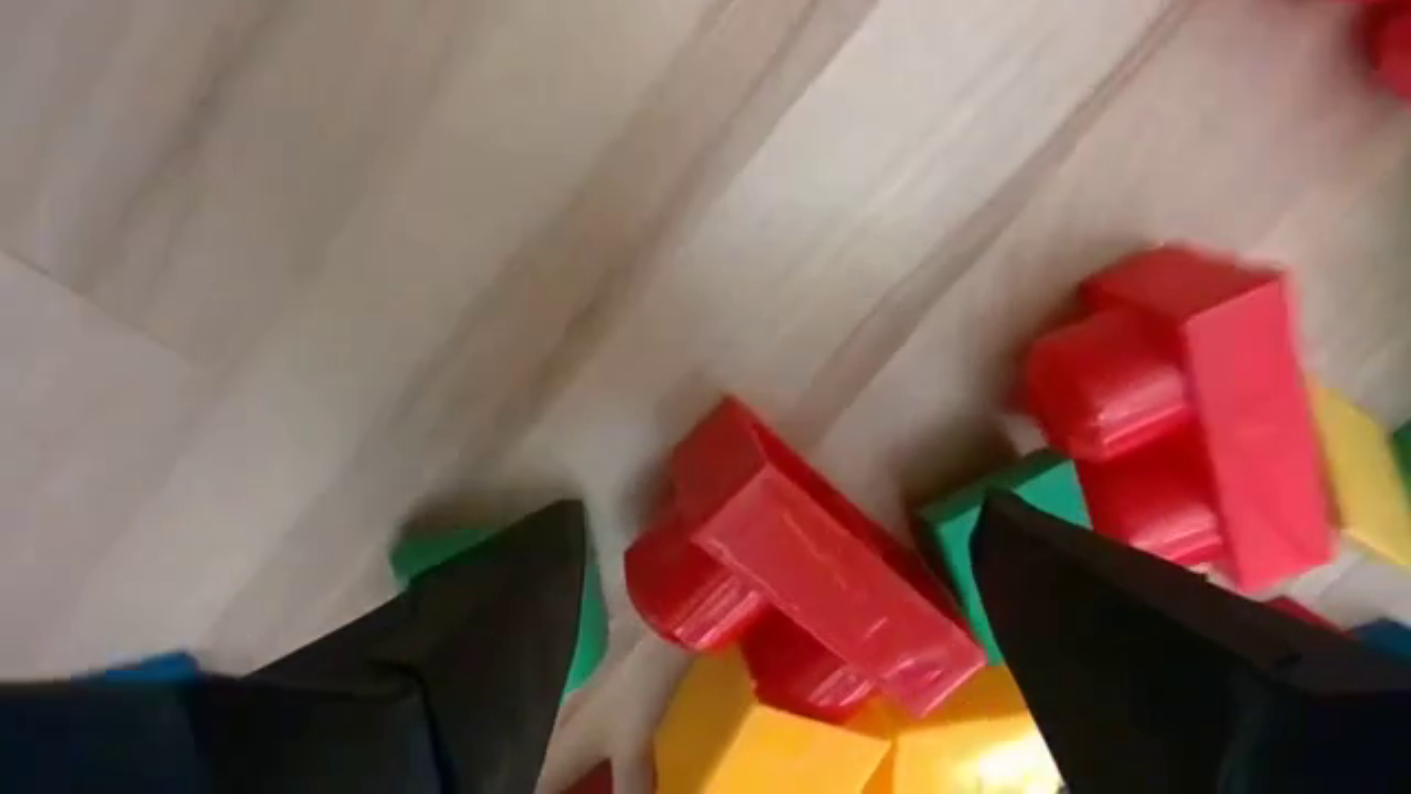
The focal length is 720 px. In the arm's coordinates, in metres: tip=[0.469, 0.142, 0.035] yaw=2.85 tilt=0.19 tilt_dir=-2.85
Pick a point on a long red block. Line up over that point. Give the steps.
Long red block: at (799, 561)
Spot straight below the gripper: (767, 507)
Error right in the picture: about 0.005 m
Error up in the picture: about -0.010 m
Picture right, in the arm's axes = (cos(yaw), sin(yaw)) = (cos(2.85), sin(2.85)) = (-0.958, 0.287)
Picture up, in the arm's axes = (-sin(yaw), cos(yaw)) = (-0.287, -0.958)
Move = error right * picture right + error up * picture up = 0.005 * (-0.958, 0.287) + (-0.010) * (-0.287, -0.958) = (-0.002, 0.011) m
New position = tip + move = (0.469, 0.142) + (-0.002, 0.011) = (0.467, 0.153) m
Length of the move = sqrt((-0.002)^2 + 0.011^2) = 0.011 m
Already lined up (within 0.02 m)? 0.011 < 0.02, so yes
